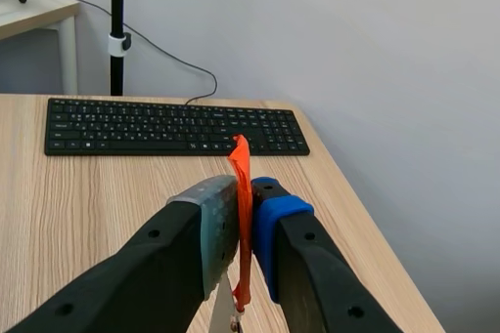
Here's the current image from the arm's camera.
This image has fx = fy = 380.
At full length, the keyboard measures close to 40.6 cm.
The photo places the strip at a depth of 12.0 cm.
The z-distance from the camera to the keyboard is 60.9 cm.
